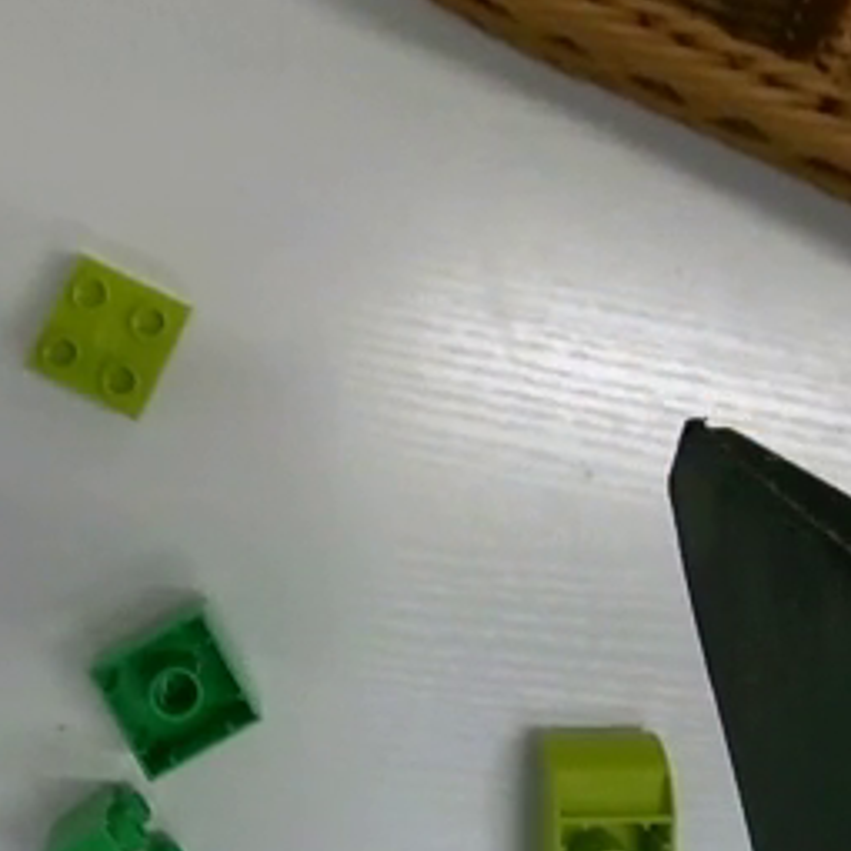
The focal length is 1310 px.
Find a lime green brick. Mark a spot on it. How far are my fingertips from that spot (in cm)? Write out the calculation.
Where the fingertips would meet: at (296, 451), depth ≈ 14.9 cm
Lime green brick: at (111, 335), depth ≈ 32.4 cm
Forward = object depth - fingertip depth = 32.4 - 14.9 = 17.5 cm
Right of the fingertips ≈ -5.4 cm
Down from the fingertips ≈ -0.7 cm
Distance = √(forward² + right² + down²) = √(17.5² + (-5.4)² + (-0.7)²) = 18.3 cm
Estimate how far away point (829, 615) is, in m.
0.104
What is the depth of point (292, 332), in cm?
34.5
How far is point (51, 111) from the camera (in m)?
0.342
